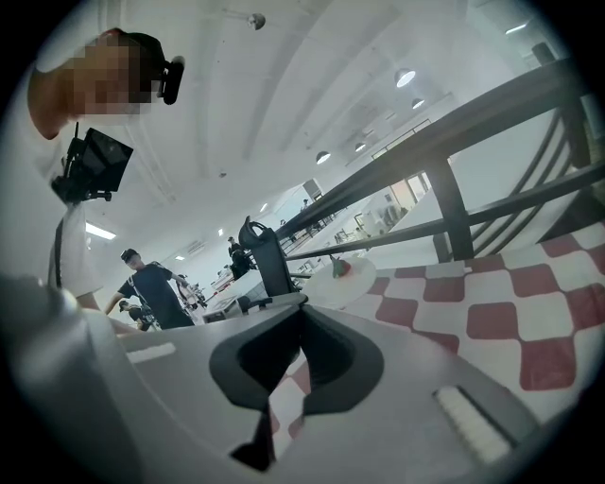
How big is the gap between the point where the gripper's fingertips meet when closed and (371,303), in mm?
311

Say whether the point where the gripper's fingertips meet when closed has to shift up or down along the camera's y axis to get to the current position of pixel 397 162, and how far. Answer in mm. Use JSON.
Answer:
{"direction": "up", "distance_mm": 248}

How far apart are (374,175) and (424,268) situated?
287 mm

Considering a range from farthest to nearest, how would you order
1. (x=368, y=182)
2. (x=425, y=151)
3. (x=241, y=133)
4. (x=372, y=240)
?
1. (x=241, y=133)
2. (x=372, y=240)
3. (x=368, y=182)
4. (x=425, y=151)

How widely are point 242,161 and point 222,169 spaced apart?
664 mm

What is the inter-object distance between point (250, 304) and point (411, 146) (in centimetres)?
49.0

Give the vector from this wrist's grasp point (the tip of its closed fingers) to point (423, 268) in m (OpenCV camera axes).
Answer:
(0.321, 0.025, 0.196)

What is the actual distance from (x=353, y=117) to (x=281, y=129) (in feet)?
9.30

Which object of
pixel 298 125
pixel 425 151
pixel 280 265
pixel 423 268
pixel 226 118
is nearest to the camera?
pixel 425 151

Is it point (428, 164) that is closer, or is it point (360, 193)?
point (428, 164)

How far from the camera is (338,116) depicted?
13.233 ft

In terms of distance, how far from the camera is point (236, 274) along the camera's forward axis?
259.6 centimetres

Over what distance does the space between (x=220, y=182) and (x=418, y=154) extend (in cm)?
492.1

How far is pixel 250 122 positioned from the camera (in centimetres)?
291.6

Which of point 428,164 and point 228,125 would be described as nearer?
point 428,164

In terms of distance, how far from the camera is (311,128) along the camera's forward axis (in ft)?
13.56

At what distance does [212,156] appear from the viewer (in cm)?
311.2

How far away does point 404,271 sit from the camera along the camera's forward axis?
346 millimetres

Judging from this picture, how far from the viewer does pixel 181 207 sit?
3.63 metres

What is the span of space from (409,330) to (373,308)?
110 millimetres

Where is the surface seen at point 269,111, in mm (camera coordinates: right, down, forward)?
(-828, -3238, 2869)

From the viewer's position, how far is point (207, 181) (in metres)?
3.65

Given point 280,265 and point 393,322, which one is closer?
point 393,322

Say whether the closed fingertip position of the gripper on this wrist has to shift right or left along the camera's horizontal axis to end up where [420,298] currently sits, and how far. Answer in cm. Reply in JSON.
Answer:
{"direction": "right", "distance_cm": 26.0}

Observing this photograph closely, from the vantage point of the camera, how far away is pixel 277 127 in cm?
350.5

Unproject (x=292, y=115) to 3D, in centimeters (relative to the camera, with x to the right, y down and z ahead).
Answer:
(-28.7, -352.7, 335.7)

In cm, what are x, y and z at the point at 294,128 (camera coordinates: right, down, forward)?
(-25.6, -348.6, 384.8)
